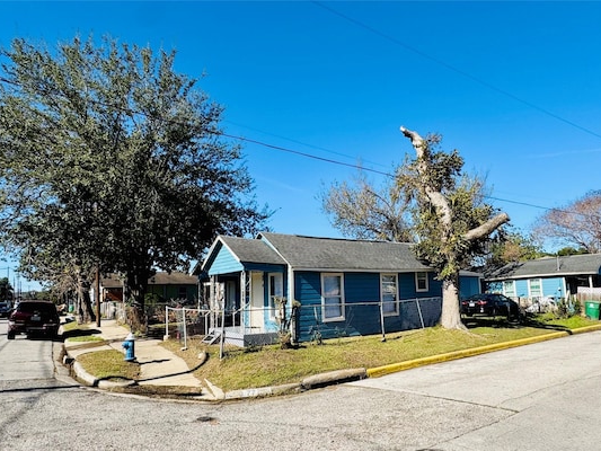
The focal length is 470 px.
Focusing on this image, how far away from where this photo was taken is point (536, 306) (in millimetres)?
29361

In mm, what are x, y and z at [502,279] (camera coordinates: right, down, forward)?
(15371, 4082, 35757)

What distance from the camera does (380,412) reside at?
304 inches

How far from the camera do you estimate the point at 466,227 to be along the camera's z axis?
18.3 metres

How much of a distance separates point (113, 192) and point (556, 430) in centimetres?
1804

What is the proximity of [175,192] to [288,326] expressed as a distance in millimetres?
9736

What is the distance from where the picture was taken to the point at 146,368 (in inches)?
505

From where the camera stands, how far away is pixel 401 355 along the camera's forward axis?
13039mm

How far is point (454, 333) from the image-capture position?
1681cm

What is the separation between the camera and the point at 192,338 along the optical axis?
17.0 m

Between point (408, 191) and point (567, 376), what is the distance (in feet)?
36.1

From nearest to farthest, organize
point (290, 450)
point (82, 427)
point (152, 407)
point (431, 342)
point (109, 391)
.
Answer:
1. point (290, 450)
2. point (82, 427)
3. point (152, 407)
4. point (109, 391)
5. point (431, 342)

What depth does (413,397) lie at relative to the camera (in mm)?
8678

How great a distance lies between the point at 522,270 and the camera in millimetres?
36066

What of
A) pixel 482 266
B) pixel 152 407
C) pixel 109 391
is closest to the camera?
pixel 152 407

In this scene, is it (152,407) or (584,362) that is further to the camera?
(584,362)

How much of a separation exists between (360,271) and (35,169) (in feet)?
44.6

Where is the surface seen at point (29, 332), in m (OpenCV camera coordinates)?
(-12.54, 4.94, 22.21)

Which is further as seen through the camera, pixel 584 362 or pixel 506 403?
pixel 584 362

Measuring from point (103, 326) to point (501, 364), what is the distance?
80.6ft

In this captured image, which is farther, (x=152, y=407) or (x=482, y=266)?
(x=482, y=266)

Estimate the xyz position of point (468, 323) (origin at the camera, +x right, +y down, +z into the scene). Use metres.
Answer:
(7.62, 4.43, 21.33)

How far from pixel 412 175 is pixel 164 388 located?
13183mm
